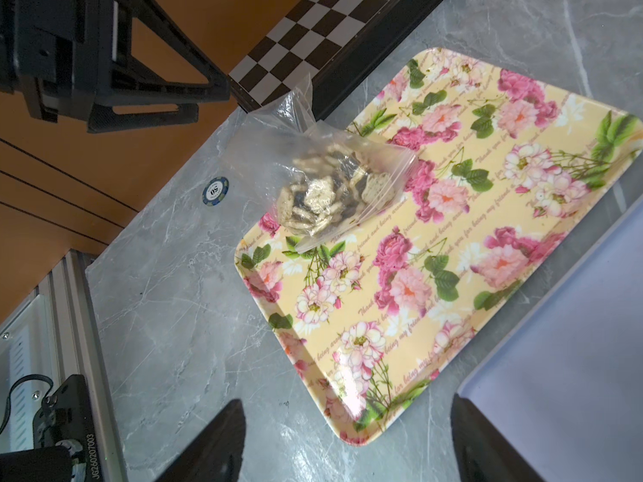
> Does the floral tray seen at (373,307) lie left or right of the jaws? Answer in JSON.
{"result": "right"}
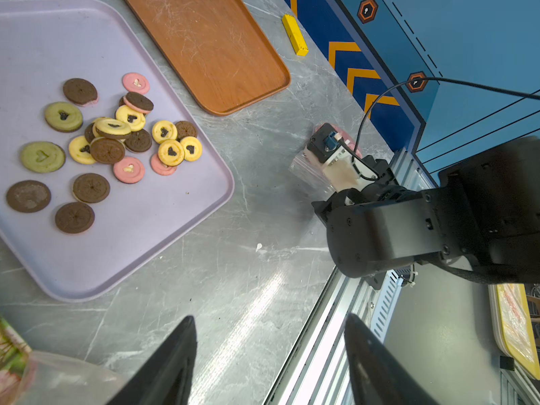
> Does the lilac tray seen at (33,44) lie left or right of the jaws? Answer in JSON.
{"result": "left"}
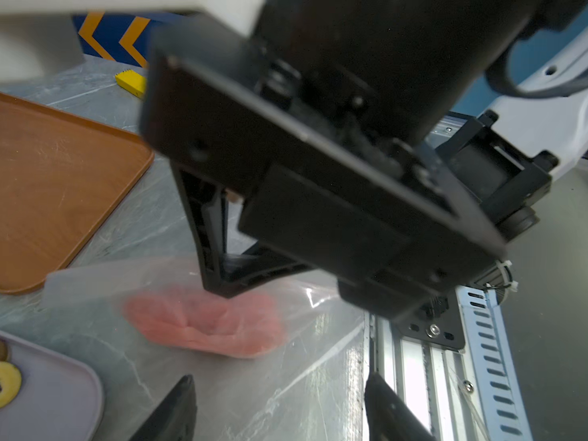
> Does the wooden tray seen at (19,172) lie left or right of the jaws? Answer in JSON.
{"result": "left"}
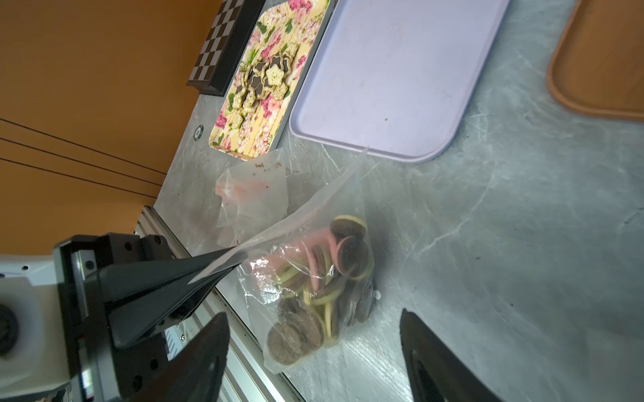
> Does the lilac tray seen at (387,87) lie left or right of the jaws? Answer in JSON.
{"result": "right"}
